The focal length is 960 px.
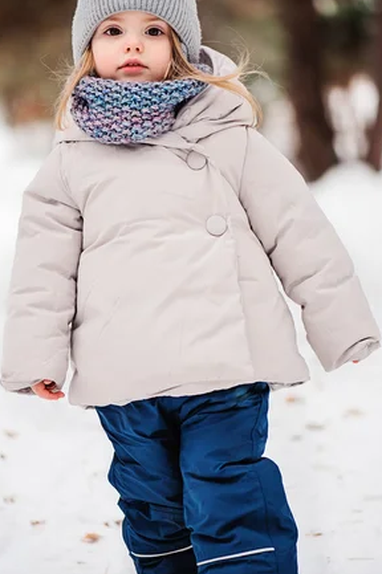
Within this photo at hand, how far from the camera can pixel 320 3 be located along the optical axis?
51.2 ft

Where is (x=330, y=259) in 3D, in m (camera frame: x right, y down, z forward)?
(0.37, -0.07, 2.53)

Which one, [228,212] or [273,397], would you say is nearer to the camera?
[228,212]

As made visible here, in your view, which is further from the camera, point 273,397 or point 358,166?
point 358,166

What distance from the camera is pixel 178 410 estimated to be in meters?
2.49

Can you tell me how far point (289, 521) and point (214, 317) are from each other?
560 mm

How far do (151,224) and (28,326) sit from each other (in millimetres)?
436

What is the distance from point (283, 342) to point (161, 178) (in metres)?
0.53

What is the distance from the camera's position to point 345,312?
8.24 feet

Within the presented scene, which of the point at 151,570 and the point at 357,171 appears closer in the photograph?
the point at 151,570

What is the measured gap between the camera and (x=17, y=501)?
3.87m

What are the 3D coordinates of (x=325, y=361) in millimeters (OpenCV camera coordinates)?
(354, 195, 2541)

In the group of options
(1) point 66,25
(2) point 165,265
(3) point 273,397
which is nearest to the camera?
(2) point 165,265

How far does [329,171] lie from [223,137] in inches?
443

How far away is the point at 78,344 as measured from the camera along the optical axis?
8.32 feet

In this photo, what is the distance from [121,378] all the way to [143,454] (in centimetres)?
23

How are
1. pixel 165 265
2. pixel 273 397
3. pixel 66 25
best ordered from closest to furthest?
1. pixel 165 265
2. pixel 273 397
3. pixel 66 25

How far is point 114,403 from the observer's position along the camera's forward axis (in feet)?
8.06

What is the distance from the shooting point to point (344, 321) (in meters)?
2.51

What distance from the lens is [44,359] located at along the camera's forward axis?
255cm

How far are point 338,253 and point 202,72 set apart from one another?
2.06 feet

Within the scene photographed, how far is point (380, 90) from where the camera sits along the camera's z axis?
14.4 meters

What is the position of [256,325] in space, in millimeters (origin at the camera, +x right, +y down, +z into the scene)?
(169, 99, 2477)
